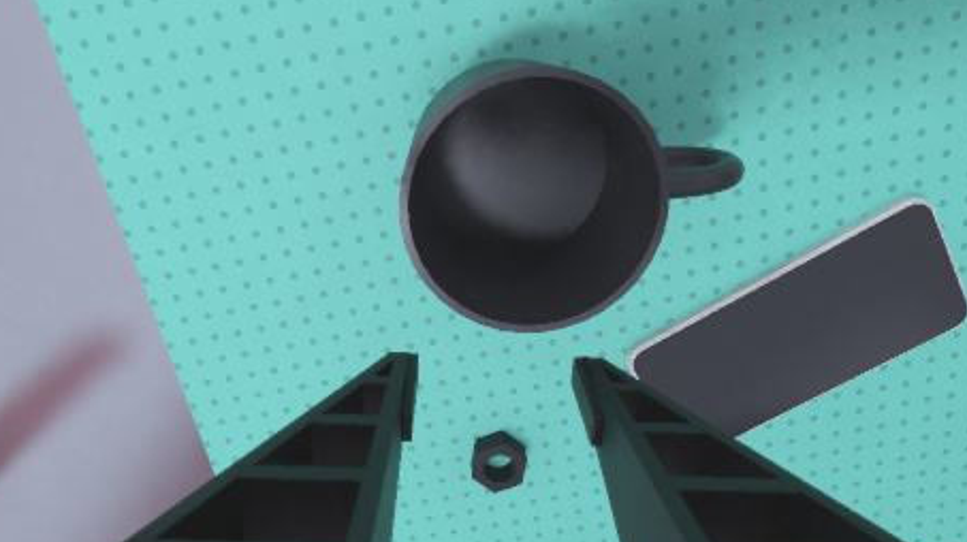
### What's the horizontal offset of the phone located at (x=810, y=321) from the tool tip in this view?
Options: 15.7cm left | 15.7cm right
15.7cm right

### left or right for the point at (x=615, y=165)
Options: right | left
right

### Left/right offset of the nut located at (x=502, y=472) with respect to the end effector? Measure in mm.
16mm right

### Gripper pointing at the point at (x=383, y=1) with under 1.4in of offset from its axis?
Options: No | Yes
No

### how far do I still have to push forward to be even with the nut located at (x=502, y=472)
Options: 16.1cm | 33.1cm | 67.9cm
16.1cm

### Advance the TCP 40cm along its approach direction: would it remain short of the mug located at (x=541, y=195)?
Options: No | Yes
No

